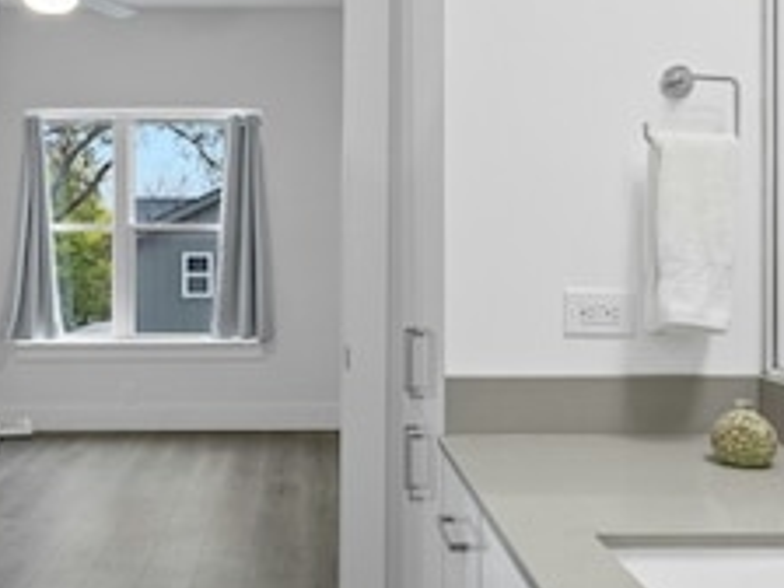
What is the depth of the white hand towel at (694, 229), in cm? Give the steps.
Edges: (693, 130), (693, 329)
Real size: about 32.2 cm
Size in pixels = 329 - 130 = 199 px
Focal length: about 1150 px
Distance from the camera = focal length * real size / size in pixels = 1150 * 32.2 / 199 = 186.1 cm
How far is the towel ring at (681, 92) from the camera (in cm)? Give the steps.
Edges: (656, 86), (742, 107)
Real size: about 15.0 cm
Size in pixels = sqrt((742 - 656)^2 + (107 - 86)^2) = 89 px
Distance from the camera = focal length * real size / size in pixels = 1150 * 15.0 / 89 = 193.8 cm
